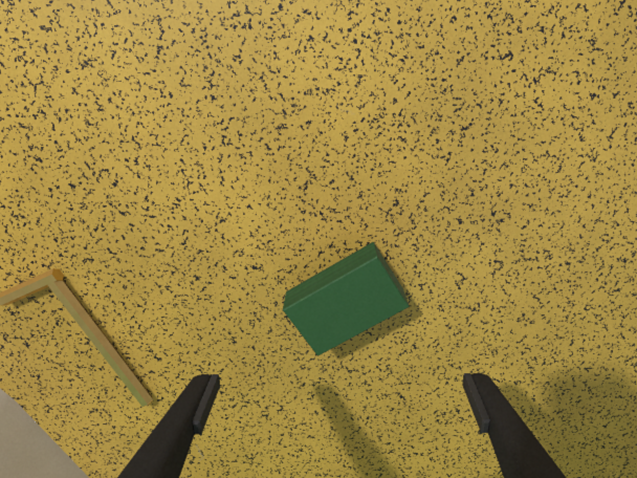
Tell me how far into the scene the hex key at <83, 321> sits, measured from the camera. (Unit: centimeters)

17.3

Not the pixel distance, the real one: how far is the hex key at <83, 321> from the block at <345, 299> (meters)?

0.102

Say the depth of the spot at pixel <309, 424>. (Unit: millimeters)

195

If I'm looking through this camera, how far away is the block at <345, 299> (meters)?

0.155

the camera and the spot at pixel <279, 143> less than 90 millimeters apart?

no

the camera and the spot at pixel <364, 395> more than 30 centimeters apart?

no

